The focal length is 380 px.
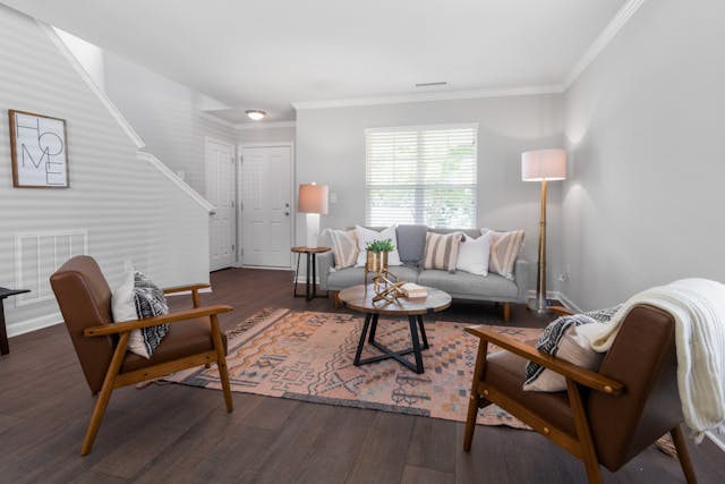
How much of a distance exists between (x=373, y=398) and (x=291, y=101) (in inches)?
167

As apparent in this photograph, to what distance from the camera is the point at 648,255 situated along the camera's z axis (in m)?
2.48

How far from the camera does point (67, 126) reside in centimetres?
346

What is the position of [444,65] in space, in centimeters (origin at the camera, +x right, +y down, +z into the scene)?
(83, -179, 391)

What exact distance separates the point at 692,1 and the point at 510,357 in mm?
2124

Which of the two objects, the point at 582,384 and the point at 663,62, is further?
the point at 663,62

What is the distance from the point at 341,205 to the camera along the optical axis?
5.25 metres

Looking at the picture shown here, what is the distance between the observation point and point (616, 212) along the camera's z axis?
9.81 ft

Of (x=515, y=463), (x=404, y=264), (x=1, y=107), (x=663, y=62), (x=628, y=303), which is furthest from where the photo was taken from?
(x=404, y=264)

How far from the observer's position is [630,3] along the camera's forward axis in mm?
2693

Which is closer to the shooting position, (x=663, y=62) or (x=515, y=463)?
(x=515, y=463)

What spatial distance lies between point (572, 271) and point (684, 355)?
11.0 ft

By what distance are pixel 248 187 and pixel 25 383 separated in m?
4.67

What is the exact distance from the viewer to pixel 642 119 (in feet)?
8.39

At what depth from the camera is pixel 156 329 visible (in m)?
1.89

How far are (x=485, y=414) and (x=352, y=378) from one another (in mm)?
813

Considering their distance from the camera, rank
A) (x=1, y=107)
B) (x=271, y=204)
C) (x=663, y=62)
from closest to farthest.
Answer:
(x=663, y=62) → (x=1, y=107) → (x=271, y=204)

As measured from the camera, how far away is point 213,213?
241 inches

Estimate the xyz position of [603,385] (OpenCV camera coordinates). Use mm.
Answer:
(706, 422, 1129)

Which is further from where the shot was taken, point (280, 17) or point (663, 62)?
point (280, 17)

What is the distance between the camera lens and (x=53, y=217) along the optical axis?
11.1 ft

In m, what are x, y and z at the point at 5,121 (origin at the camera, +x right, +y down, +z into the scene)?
(-2.80, -0.94, 3.02)

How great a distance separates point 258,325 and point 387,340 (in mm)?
1193
